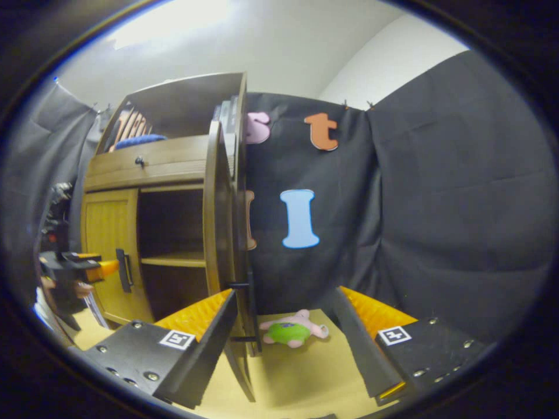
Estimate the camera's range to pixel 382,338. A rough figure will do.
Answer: 6 centimeters
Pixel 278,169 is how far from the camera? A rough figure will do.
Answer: 81 centimeters
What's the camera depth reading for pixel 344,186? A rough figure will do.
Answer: 85 centimeters
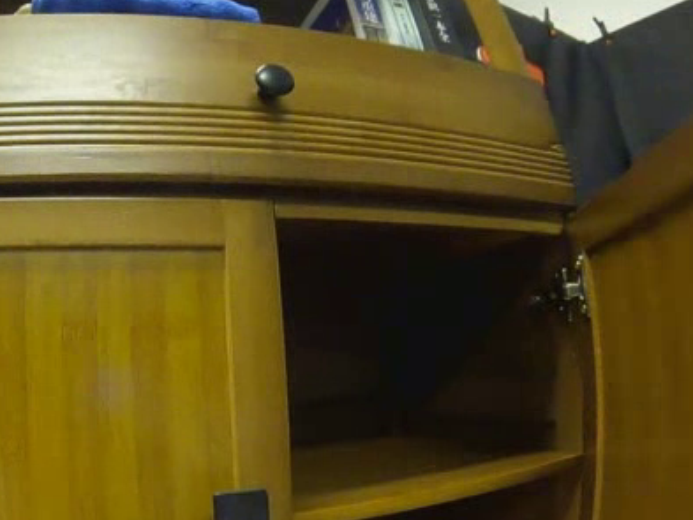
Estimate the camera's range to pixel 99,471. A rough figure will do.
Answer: 24 centimeters
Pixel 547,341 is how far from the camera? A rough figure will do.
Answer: 46 centimeters
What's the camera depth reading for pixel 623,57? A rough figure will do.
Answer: 121 centimeters
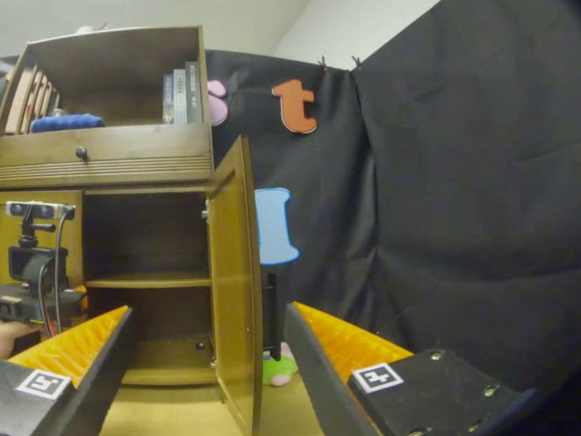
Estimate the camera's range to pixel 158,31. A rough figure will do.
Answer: 64 centimeters
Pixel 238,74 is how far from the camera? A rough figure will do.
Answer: 117 centimeters
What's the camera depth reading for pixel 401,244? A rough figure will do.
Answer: 113 centimeters
